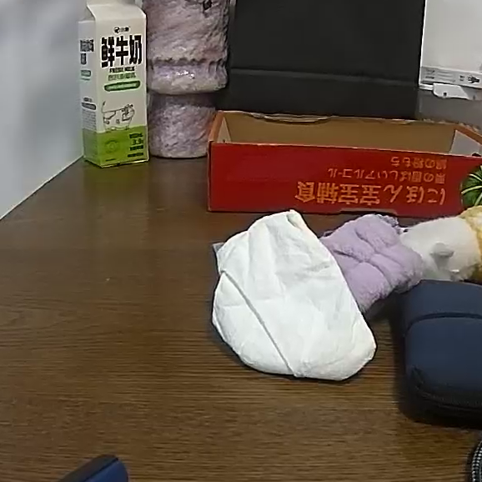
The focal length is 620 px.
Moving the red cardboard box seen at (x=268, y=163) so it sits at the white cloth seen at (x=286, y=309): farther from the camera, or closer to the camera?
closer

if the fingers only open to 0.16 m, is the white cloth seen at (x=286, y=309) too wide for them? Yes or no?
no

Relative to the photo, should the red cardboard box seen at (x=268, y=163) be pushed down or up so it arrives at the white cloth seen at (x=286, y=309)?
down

